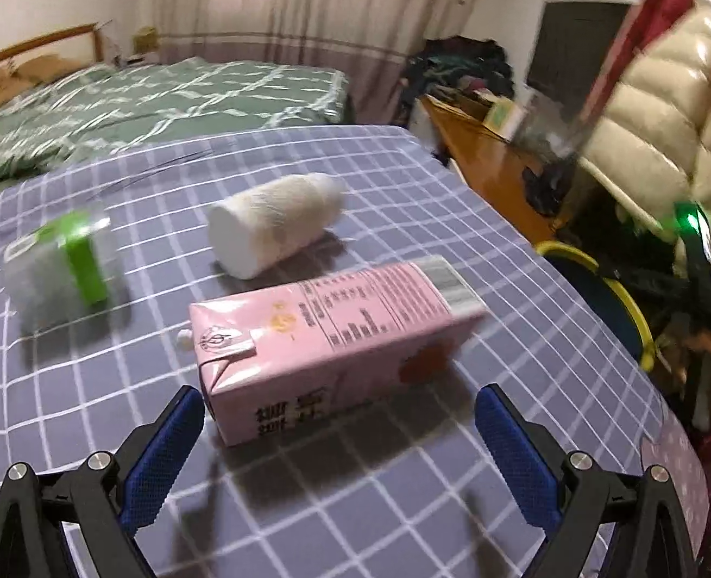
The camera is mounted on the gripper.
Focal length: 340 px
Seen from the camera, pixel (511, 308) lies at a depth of 22.2 cm.
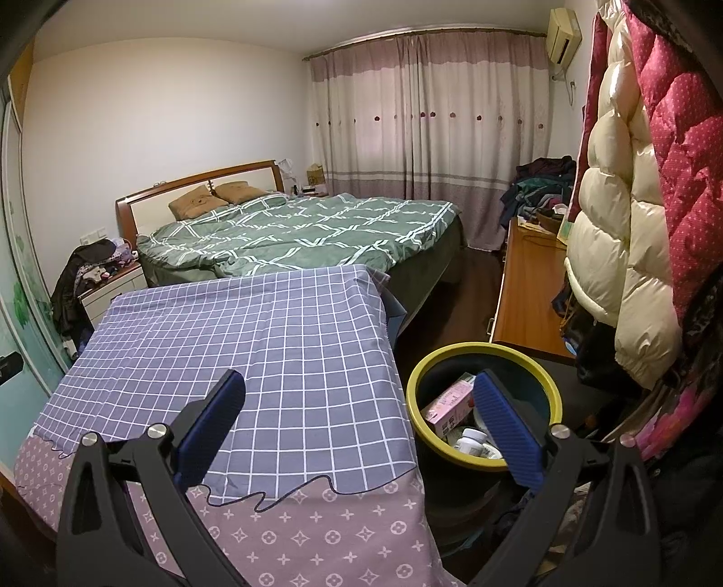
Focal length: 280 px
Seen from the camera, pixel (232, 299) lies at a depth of 51.5 cm.
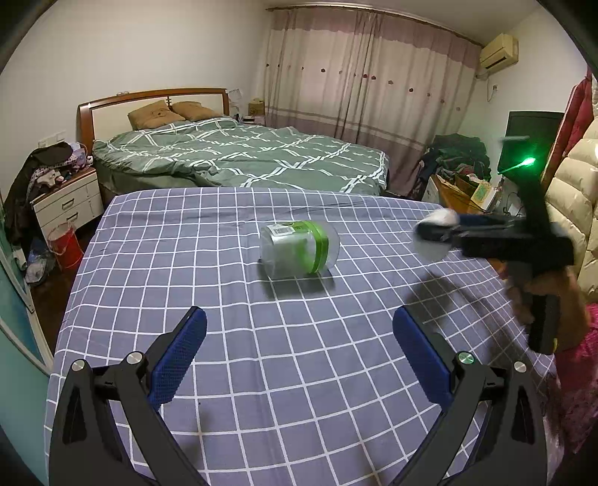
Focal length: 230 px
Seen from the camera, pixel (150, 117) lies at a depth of 148.8 cm.
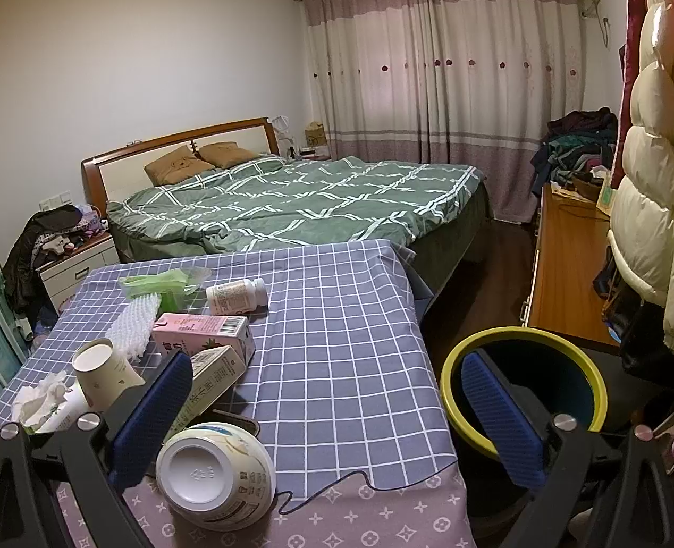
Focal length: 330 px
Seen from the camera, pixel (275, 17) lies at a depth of 271.6 cm.
